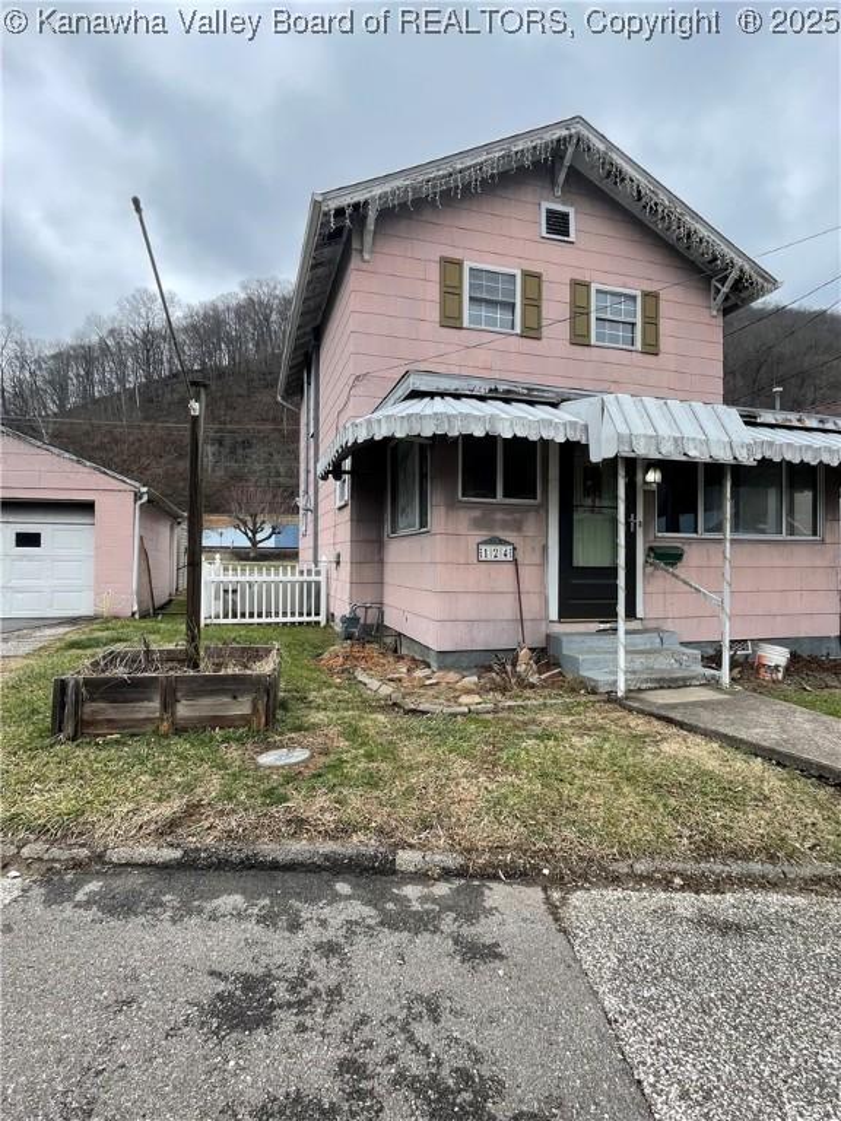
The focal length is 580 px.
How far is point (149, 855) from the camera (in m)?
2.803
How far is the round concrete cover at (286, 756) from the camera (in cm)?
402.7
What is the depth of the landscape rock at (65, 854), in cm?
280.3
